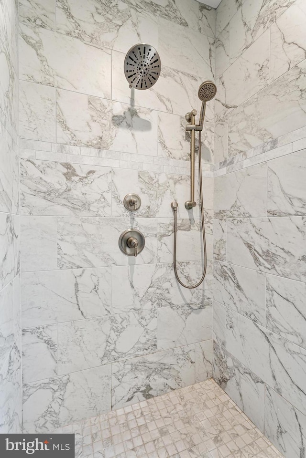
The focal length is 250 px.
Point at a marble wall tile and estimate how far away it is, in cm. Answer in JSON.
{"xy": [105, 124], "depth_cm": 135.4}
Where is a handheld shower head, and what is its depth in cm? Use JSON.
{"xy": [205, 97], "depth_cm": 135.7}
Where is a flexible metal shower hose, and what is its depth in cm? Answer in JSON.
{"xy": [203, 227], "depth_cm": 154.0}
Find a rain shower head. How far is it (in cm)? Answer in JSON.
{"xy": [142, 66], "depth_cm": 121.6}
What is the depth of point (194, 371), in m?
1.593
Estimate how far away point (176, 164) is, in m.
1.524
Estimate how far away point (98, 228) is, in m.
1.346
